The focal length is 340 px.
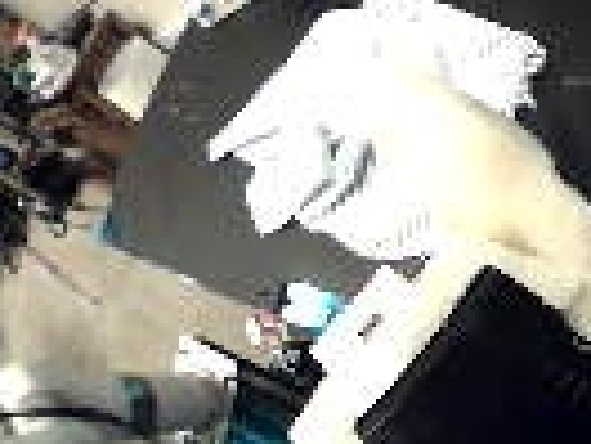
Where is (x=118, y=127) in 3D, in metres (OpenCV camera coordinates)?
(-0.863, -0.411, 1.501)

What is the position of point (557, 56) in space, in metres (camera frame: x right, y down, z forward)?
(0.322, -0.181, 0.308)

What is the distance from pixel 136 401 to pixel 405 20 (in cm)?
62.8

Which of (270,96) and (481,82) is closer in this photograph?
(481,82)

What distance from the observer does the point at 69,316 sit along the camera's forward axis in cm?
232.1

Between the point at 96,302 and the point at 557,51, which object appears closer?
the point at 557,51

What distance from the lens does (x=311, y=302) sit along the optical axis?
431 millimetres

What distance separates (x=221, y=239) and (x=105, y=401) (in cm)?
28.2

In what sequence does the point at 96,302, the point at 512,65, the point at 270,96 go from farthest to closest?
the point at 96,302 > the point at 270,96 > the point at 512,65

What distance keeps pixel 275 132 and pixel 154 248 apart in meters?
0.322

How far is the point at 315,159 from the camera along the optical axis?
15.95 inches

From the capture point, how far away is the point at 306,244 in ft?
1.480

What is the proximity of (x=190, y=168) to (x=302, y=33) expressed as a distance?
0.332 meters

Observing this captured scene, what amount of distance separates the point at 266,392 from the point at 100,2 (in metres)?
1.696

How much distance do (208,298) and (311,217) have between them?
1.314 m

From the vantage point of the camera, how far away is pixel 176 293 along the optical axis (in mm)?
1734

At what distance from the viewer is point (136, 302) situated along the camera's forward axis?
1.899m

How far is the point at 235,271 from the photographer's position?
1.662ft

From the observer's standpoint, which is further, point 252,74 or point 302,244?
point 252,74

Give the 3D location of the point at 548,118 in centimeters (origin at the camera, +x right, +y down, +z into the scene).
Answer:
(28.4, -9.9, 30.9)

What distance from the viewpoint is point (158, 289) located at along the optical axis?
1.817 meters

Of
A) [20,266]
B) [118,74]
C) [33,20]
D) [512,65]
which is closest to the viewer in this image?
[512,65]

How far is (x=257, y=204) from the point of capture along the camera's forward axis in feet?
1.607
